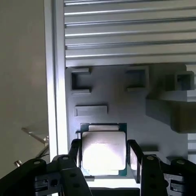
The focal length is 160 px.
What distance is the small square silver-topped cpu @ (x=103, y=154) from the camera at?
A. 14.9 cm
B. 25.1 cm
A. 14.9 cm
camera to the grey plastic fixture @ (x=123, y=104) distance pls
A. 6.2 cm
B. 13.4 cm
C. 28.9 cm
C. 28.9 cm
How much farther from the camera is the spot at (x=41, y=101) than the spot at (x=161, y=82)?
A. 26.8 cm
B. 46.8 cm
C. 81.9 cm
C. 81.9 cm
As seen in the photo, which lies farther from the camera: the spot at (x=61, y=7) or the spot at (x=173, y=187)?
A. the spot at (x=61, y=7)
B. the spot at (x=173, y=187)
A. the spot at (x=61, y=7)
